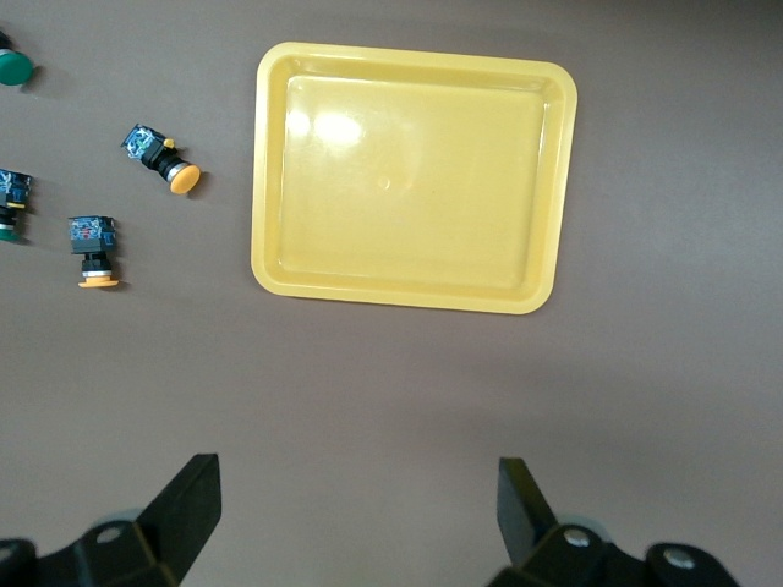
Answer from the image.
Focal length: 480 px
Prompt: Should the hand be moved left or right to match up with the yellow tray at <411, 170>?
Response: right

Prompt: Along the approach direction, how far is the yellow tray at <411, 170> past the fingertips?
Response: around 38.8 cm

